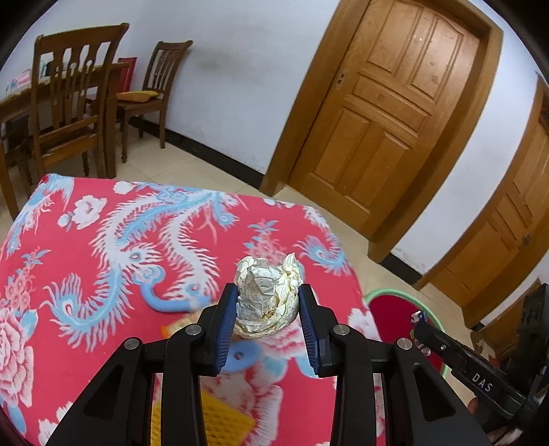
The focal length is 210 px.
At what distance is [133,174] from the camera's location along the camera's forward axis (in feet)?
3.840

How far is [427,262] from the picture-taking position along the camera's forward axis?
1170 mm

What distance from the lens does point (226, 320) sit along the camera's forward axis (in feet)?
0.280

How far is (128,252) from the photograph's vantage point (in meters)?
0.215

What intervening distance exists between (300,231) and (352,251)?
1.098 meters

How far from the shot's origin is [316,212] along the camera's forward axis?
16.77 inches

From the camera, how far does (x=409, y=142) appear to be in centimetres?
105.3

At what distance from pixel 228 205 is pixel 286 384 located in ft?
0.903

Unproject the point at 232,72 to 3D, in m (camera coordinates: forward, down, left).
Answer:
(1.081, -1.076, 0.245)

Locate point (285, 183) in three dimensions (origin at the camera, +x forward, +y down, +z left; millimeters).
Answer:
(1590, -393, -118)

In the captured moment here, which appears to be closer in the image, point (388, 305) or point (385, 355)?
point (385, 355)

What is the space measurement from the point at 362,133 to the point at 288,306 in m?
1.435

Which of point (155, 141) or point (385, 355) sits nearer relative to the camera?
point (385, 355)

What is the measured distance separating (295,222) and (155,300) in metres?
0.267

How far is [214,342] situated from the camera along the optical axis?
0.070 m

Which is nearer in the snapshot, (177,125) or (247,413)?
(247,413)

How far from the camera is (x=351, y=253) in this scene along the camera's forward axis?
1320 mm

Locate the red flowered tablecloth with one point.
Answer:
(86, 261)
